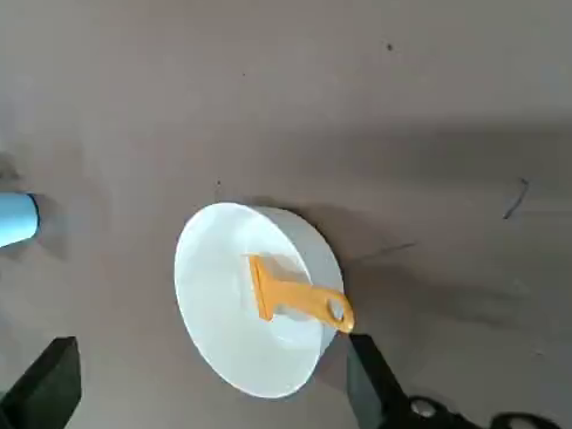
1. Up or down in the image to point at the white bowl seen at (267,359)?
down
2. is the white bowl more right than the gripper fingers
yep
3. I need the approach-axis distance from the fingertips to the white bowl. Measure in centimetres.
approx. 12.8 centimetres
